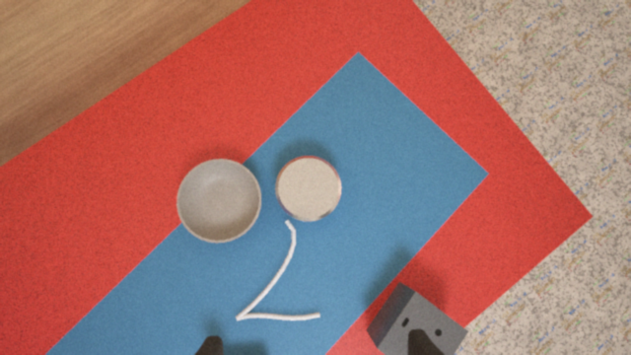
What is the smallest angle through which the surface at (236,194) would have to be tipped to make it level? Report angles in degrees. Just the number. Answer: 0
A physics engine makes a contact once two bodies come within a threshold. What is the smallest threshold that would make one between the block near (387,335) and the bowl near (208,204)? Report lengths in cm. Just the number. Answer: 20
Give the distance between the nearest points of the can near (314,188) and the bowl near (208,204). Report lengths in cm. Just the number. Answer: 2
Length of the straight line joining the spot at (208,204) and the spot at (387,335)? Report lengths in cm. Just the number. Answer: 28
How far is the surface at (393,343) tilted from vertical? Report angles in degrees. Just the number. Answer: 90
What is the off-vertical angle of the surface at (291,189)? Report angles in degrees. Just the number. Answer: 90
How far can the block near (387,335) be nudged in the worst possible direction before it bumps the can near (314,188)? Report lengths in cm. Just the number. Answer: 13
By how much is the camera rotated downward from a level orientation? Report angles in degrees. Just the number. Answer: 82
